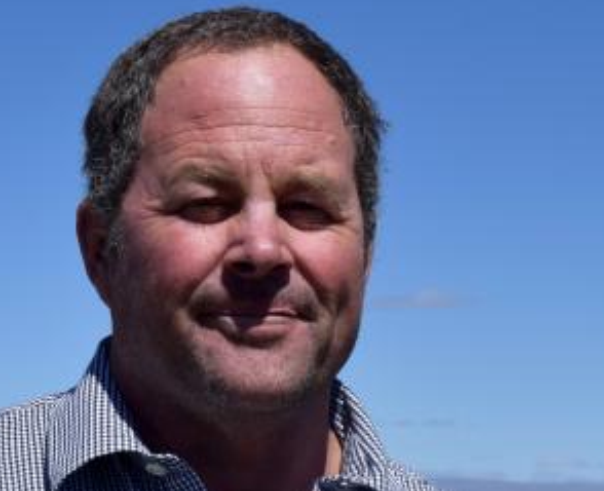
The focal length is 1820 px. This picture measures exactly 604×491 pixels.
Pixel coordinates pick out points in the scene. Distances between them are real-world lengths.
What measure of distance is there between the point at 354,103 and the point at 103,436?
29.8 inches

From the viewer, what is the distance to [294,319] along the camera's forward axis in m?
2.98

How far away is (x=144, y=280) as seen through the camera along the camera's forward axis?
2.99m

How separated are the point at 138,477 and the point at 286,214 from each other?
50 centimetres

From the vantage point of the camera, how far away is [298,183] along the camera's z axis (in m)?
3.01

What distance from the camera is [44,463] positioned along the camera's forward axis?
3.04 meters

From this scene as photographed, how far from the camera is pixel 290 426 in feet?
10.1

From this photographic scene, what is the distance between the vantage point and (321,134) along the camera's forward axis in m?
3.08

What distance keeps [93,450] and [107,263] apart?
386 mm

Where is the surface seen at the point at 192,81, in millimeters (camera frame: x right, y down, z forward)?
(-186, -277, 3082)

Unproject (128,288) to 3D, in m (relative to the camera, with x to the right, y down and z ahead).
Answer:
(-0.29, 0.07, 3.05)

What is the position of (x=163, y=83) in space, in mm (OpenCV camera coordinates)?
(-236, -276, 3112)

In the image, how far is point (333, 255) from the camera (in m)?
3.02

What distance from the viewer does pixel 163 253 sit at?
2968 mm

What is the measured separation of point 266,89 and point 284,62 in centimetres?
9

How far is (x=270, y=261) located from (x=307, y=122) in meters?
0.29

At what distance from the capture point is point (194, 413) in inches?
119

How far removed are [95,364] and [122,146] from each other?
1.26 feet
